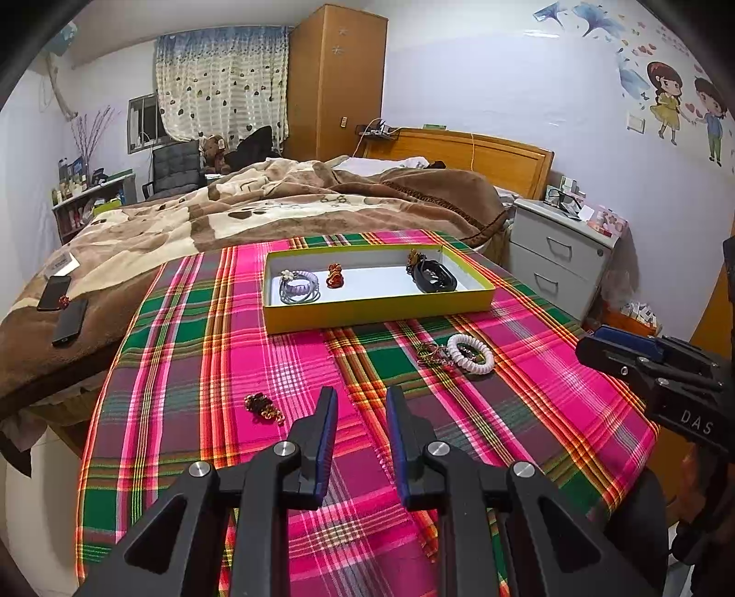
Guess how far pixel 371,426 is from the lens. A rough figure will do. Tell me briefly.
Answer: Its depth is about 20 cm.
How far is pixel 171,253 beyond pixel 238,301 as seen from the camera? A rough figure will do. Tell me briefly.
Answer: 25 cm behind.
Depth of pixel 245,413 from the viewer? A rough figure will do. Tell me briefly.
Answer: Looks like 20 cm.
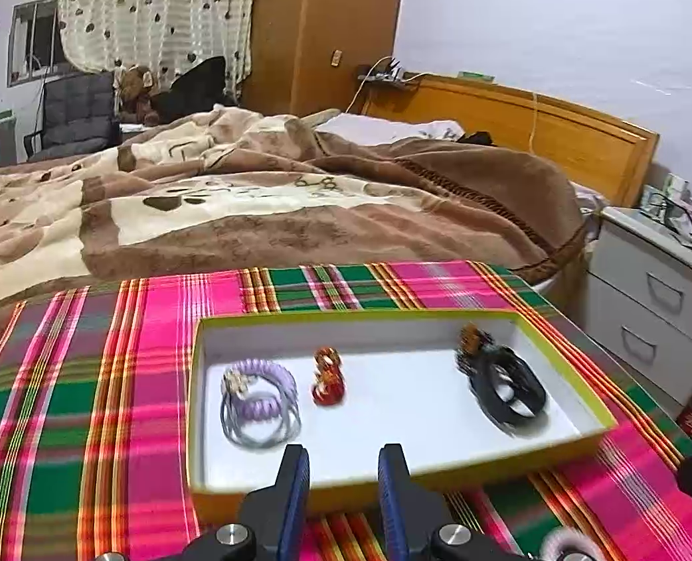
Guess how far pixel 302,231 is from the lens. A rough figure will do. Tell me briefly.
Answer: Its depth is about 71 cm.
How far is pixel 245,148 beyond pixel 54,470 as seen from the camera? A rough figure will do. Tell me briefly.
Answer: 98 cm behind.
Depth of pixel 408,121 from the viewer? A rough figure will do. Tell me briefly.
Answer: Looks like 184 cm.
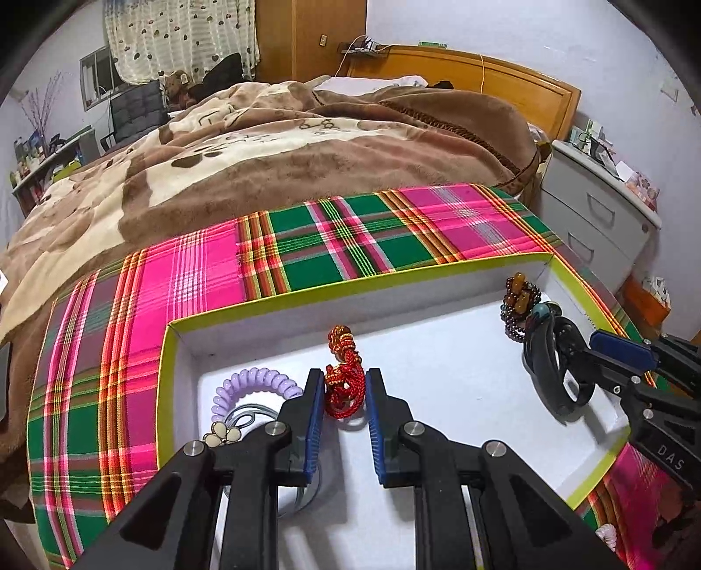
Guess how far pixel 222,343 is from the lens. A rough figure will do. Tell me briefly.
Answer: Its depth is about 14 cm.
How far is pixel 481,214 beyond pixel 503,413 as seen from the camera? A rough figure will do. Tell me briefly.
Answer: 14 cm behind.
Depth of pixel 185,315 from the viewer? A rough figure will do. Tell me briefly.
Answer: Looks like 16 cm.
